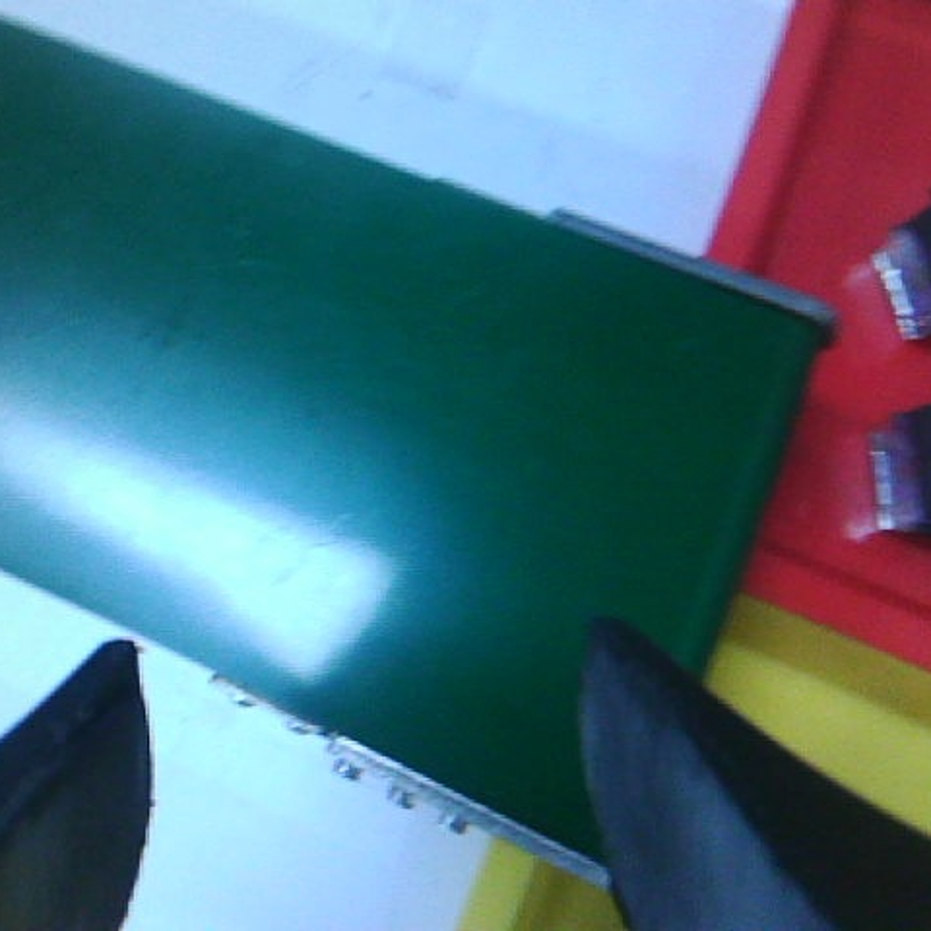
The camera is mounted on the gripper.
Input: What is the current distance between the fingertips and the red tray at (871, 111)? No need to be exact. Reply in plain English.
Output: The straight-line distance between the gripper tips and the red tray is 32 centimetres.
